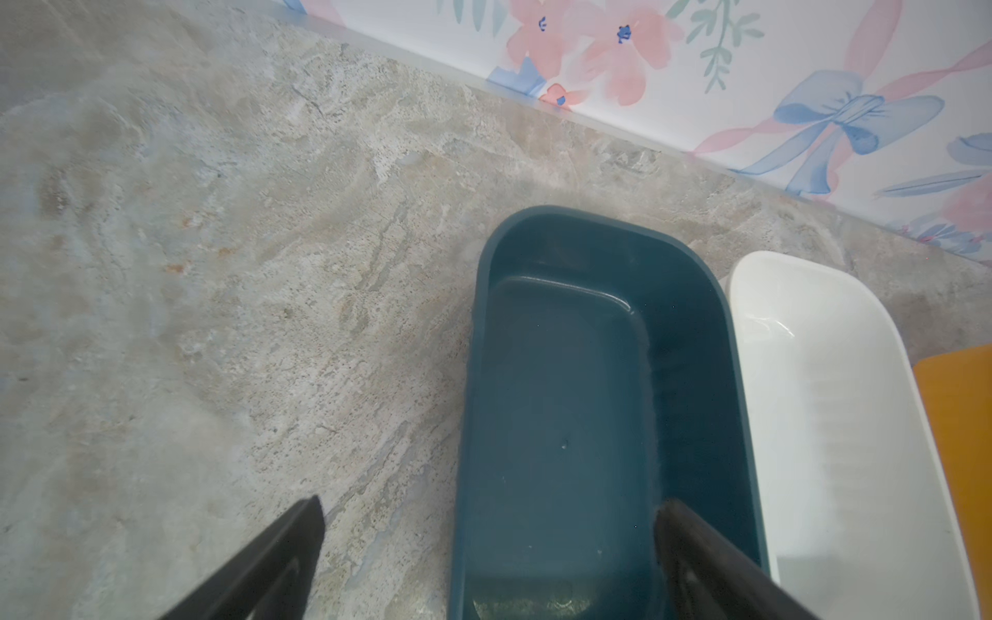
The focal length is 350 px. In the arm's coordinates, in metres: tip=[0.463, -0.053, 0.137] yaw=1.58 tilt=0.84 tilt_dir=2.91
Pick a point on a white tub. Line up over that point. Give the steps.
White tub: at (837, 402)
Going straight down, the gripper lands at: (431, 481)
Gap right in the picture ≈ 0.328 m
Gap up in the picture ≈ 0.048 m
Picture right, in the arm's axes = (cos(yaw), sin(yaw)) = (cos(1.58), sin(1.58)) = (-0.009, 1.000)
Picture up, in the arm's axes = (-sin(yaw), cos(yaw)) = (-1.000, -0.009)
Move = gap right × picture right + gap up × picture up = 0.328 × (-0.009, 1.000) + 0.048 × (-1.000, -0.009) = (-0.051, 0.328) m
New position = tip + move = (0.463, -0.053) + (-0.051, 0.328) = (0.412, 0.275) m
Length of the move = √((-0.051)² + 0.328²) = 0.332 m
Already lined up (within 0.02 m)? 0.332 ≥ 0.02, so no
